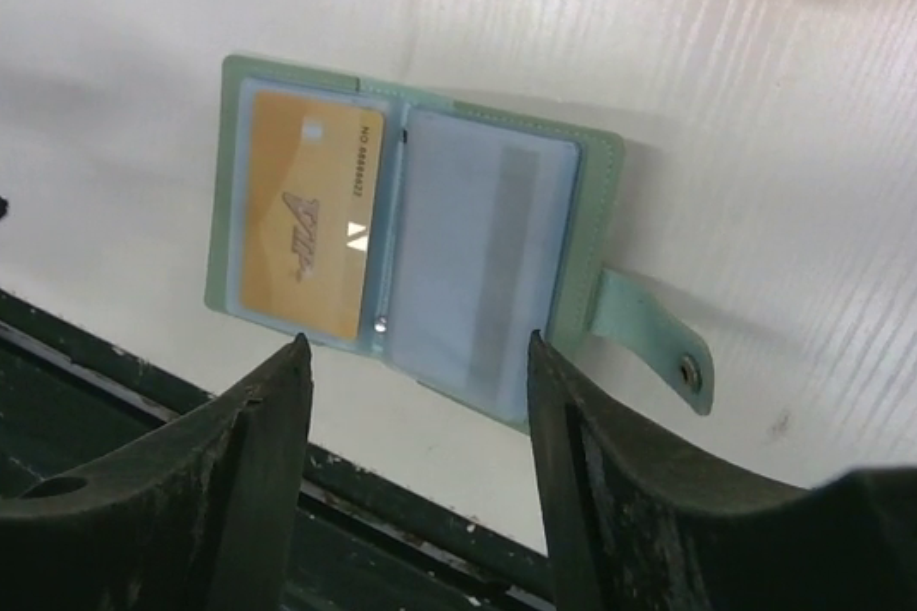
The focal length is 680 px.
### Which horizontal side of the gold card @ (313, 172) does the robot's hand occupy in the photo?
right

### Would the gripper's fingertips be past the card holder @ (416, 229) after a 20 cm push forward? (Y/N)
Y

